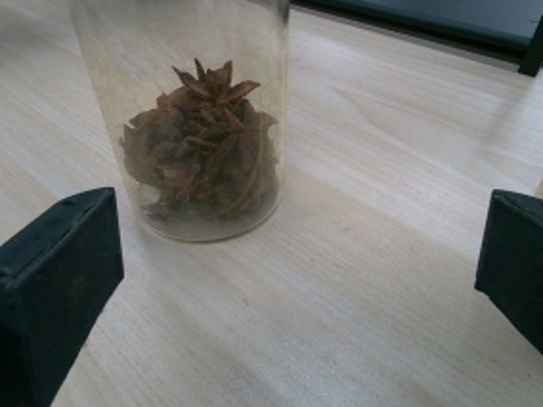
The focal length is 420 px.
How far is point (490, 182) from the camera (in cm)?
18.2
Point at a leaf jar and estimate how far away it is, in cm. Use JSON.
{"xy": [180, 10], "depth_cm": 10.5}
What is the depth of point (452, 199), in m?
0.175
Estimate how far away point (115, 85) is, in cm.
12.1
